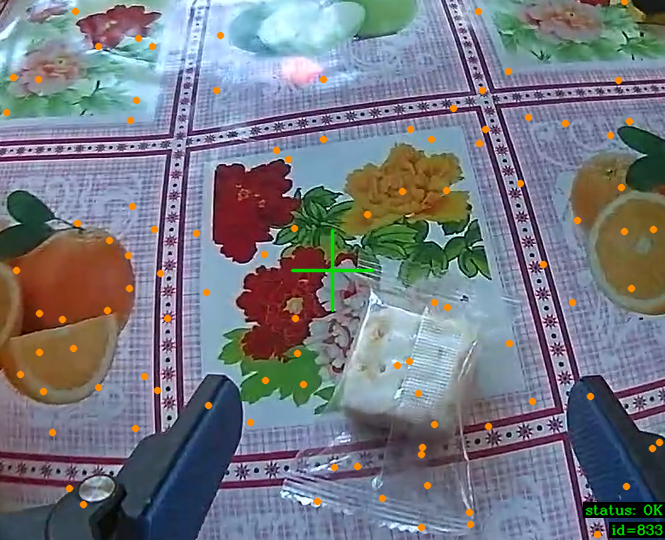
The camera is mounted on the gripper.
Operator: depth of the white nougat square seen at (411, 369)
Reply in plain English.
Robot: I'd say 135 millimetres.
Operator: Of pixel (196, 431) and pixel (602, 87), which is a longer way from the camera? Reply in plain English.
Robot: Pixel (602, 87) is more distant.
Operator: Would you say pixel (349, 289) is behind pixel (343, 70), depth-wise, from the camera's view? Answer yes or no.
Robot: No.
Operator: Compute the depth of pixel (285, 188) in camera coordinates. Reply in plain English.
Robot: 184 millimetres or so.
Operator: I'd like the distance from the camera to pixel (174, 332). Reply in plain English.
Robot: I'd estimate 165 millimetres.
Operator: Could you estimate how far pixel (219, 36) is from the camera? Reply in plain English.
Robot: About 221 millimetres from the camera.
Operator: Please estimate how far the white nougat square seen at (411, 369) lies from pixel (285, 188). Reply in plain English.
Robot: They're about 82 millimetres apart.
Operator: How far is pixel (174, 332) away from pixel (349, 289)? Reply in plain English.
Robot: Roughly 58 millimetres in a straight line.
